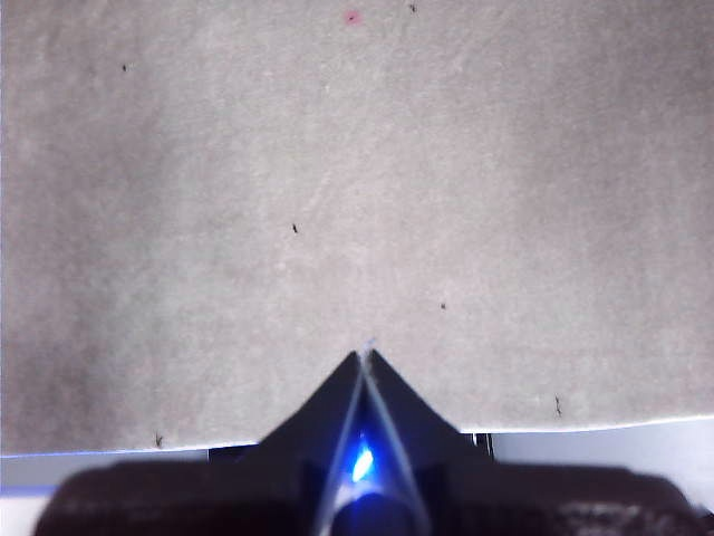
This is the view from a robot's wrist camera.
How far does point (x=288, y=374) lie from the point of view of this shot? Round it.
about 12in
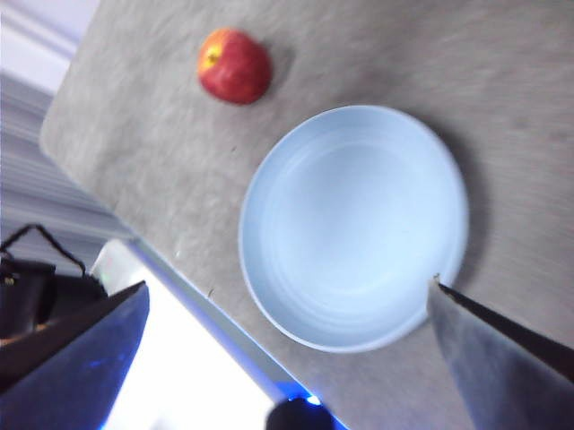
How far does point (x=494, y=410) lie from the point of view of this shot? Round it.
about 4in
